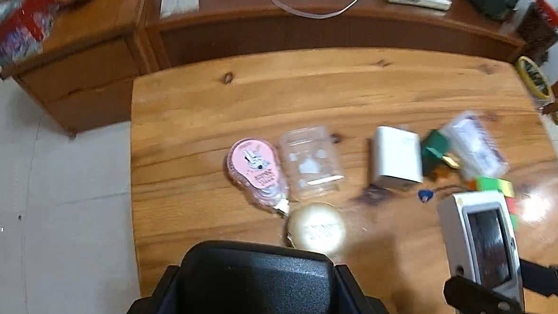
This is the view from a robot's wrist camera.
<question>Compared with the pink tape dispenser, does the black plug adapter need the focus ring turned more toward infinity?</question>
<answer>no</answer>
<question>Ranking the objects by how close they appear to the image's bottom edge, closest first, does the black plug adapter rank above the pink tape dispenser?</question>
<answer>yes</answer>
